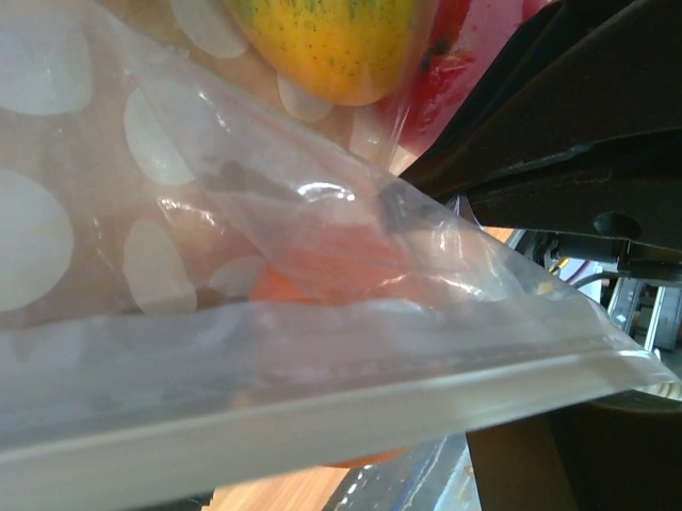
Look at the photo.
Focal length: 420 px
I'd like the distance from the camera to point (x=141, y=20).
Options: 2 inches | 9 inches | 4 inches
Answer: 4 inches
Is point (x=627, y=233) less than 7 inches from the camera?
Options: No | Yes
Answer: Yes
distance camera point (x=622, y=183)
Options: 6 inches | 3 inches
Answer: 3 inches
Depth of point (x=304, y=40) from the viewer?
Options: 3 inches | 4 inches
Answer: 4 inches
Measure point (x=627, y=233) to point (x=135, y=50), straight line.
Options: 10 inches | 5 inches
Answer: 5 inches
